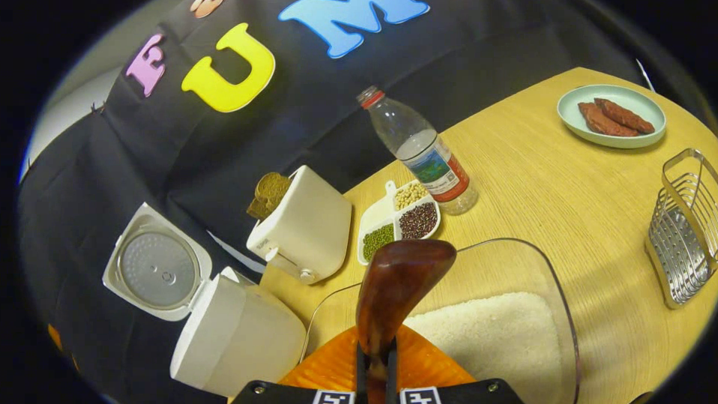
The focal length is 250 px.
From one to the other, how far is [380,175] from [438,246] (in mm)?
549

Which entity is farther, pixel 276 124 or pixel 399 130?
pixel 276 124

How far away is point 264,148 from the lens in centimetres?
73.4

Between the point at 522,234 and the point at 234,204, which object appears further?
the point at 234,204

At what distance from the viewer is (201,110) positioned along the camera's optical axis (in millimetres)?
648

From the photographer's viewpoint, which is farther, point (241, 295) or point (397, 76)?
point (397, 76)

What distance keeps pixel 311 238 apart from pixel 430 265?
1.149 ft

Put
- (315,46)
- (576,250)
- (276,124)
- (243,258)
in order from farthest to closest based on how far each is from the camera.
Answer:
1. (243,258)
2. (276,124)
3. (315,46)
4. (576,250)

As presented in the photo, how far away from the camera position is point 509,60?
44.9cm

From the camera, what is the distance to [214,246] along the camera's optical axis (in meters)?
0.992

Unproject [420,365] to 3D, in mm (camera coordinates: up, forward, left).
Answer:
(-83, 82, -26)

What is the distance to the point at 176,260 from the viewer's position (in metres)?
0.410

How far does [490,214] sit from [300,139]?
1.972 ft

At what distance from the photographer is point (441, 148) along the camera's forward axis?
28.4 centimetres

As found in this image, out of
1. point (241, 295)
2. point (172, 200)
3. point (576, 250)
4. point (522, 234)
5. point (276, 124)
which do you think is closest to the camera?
point (576, 250)

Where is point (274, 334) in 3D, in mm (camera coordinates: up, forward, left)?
(-208, 277, 124)

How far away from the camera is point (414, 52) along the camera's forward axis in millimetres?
507

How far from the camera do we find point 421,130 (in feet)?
0.896

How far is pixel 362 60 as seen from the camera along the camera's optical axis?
543mm

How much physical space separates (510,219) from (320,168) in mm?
614

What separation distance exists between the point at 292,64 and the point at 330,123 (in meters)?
0.243

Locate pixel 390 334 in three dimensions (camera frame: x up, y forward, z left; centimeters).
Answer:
(-6.7, 9.2, -1.3)

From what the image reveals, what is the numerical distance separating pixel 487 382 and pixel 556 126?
16.95 inches
